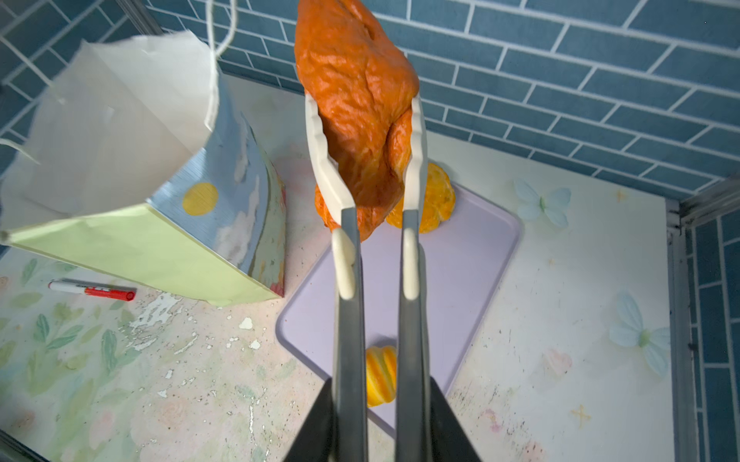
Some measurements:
Please compare the brownish-red croissant at (x=360, y=99) and point (x=188, y=364) and say which is nearer to the camera. Reply in plain English.

That would be the brownish-red croissant at (x=360, y=99).

Please compare point (x=69, y=47) and point (x=268, y=290) and say which is nearer to the camera. Reply in plain English.

That would be point (x=268, y=290).

Please compare point (x=555, y=256) and point (x=416, y=414) and say which is nearer to the camera. Reply in plain English.

That would be point (x=416, y=414).

please estimate depth for point (x=134, y=378)
(Unit: m) Reply in plain English.

Estimated at 0.398 meters.

How much distance separates the camera from point (x=418, y=38) in m? Reply in plain English.

Maybe 0.418 meters.

